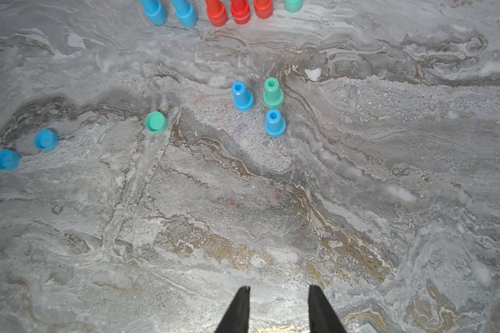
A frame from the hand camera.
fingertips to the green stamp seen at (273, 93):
21.0 centimeters.
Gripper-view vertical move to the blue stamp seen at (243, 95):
Up.
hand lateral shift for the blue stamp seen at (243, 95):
4.7 centimeters to the left.
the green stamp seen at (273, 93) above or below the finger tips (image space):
Above.
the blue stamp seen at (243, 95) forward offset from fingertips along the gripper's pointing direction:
20.1 centimeters.
